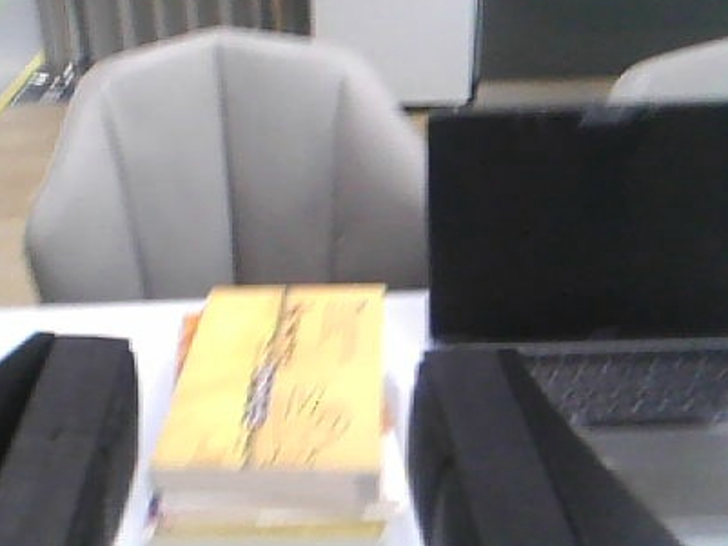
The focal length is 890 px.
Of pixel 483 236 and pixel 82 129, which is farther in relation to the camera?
pixel 82 129

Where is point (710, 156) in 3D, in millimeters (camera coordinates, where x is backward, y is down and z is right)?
(-733, -94, 274)

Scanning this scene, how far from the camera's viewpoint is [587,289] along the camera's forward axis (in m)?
0.77

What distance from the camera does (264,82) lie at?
1.06 meters

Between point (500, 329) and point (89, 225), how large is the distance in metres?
0.49

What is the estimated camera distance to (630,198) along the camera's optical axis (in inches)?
29.14

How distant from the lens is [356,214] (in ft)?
3.49

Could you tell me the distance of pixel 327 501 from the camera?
576mm

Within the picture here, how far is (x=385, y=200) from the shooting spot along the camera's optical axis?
1034mm

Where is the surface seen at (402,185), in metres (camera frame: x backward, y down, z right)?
(-1.026, -0.100, 0.044)

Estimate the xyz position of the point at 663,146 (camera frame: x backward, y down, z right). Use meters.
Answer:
(-0.726, -0.102, 0.236)

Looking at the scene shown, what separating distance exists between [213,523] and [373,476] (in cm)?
11.0

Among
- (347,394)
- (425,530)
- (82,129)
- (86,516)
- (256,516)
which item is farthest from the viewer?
(82,129)

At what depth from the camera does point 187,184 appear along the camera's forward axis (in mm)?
1070

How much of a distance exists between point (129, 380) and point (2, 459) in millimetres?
23

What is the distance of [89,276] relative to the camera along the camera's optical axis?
3.296 feet

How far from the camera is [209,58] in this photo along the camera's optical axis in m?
1.07

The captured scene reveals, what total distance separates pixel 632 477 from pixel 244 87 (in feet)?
2.10

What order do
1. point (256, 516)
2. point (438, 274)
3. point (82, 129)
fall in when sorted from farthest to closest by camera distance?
point (82, 129)
point (438, 274)
point (256, 516)

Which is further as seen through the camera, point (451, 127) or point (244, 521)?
point (451, 127)

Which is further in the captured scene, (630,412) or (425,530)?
(630,412)

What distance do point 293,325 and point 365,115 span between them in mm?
425

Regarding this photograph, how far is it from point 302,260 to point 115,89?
1.019 feet
